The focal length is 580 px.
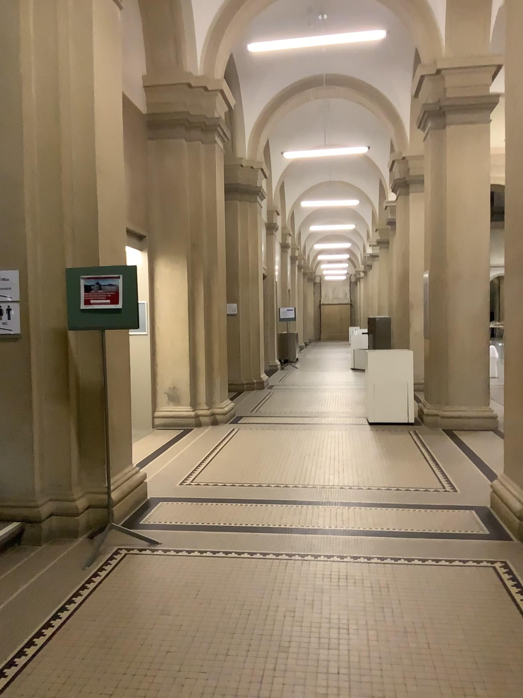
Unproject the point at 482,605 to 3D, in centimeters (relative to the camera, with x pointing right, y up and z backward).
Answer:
(110, -129, -290)

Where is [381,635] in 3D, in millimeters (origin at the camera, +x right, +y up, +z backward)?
(543, -1317, -2650)

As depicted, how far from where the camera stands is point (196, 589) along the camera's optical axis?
312cm

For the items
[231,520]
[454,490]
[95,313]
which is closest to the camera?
[95,313]

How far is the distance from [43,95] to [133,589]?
3194mm

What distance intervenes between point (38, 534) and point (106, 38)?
138 inches

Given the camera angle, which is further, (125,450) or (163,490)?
(163,490)

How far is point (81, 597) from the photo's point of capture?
3051 mm

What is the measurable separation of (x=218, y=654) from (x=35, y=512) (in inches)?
75.6

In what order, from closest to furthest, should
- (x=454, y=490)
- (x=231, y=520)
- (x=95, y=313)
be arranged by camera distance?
(x=95, y=313) → (x=231, y=520) → (x=454, y=490)

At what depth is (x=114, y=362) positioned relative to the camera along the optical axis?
424cm

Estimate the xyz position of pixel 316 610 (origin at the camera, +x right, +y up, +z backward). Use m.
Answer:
(0.26, -1.31, -2.88)

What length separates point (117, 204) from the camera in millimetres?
4363

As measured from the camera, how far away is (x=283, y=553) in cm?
356

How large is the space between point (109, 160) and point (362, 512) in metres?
3.18

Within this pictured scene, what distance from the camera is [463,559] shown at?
135 inches

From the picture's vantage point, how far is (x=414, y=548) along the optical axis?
11.8 ft

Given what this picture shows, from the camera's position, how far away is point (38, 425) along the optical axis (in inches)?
156

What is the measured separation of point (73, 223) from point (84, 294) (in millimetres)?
657

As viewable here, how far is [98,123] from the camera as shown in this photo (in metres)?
4.14

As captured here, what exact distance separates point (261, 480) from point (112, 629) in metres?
2.34

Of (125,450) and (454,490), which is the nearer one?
(125,450)
